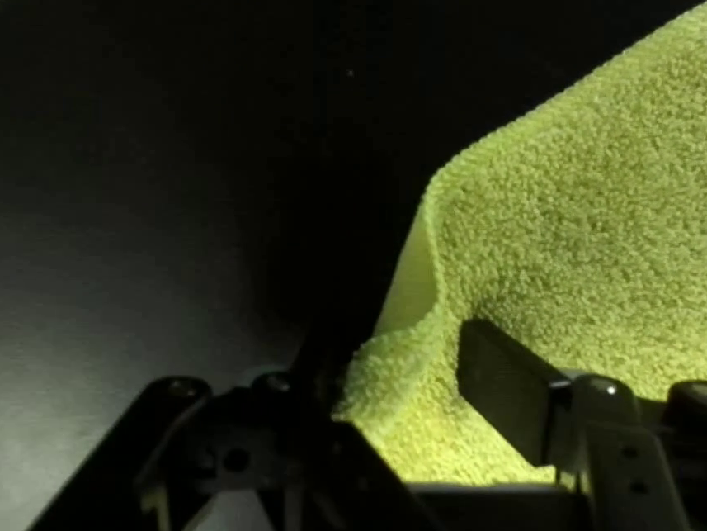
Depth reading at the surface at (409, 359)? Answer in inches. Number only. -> 7
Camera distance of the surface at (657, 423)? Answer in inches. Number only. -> 5
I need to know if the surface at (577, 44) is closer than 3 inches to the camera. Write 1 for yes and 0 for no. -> 0
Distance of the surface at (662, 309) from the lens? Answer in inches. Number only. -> 7
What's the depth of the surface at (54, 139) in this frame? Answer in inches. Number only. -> 6
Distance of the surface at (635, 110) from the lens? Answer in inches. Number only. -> 6
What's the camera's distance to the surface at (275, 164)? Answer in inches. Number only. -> 6
